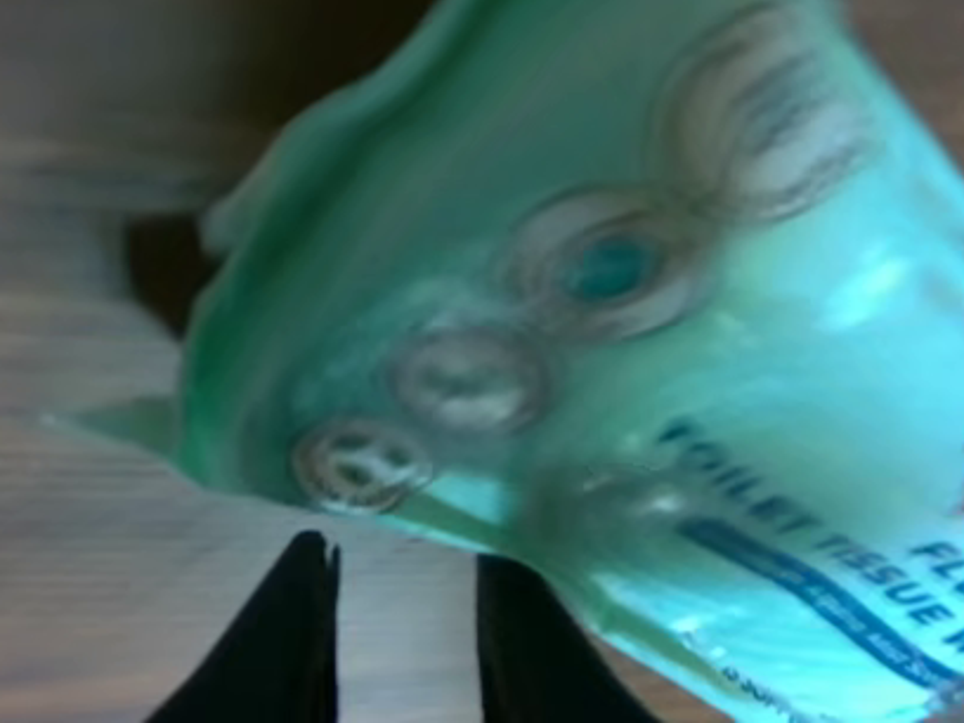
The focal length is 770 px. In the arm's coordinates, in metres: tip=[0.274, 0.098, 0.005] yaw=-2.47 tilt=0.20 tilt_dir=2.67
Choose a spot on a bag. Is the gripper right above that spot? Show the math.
Bag: at (634, 329)
Spot straight below the gripper: (416, 488)
Offset right in the image ≈ 0.021 m
Offset up in the image ≈ 0.036 m
Image right, in the arm's axes = (cos(yaw), sin(yaw)) = (cos(-2.47), sin(-2.47)) = (-0.783, -0.622)
Image up, in the arm's axes = (-sin(yaw), cos(yaw)) = (0.622, -0.783)
Move = offset right × image right + offset up × image up = 0.021 × (-0.783, -0.622) + 0.036 × (0.622, -0.783) = (0.006, -0.041) m
Target = tip + move = (0.274, 0.098) + (0.006, -0.041) = (0.280, 0.057) m
Length of the move = √(0.006² + (-0.041)²) = 0.041 m
Lined up (within 0.02 m)? 0.041 ≥ 0.02, so no
